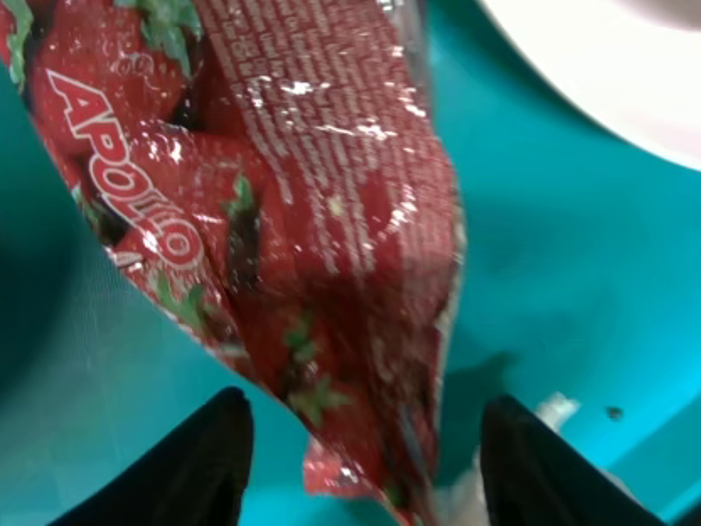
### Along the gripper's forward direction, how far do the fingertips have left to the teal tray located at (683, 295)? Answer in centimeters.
4.6 cm ahead.

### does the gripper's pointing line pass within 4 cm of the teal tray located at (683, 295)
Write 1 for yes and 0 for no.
0

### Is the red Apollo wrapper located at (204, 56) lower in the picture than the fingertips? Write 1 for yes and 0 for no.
0.

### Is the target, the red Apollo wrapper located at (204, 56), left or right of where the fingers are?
It's left for the red Apollo wrapper located at (204, 56).

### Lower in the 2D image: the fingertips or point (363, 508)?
In the 2D image, point (363, 508) appears lower than the fingertips.

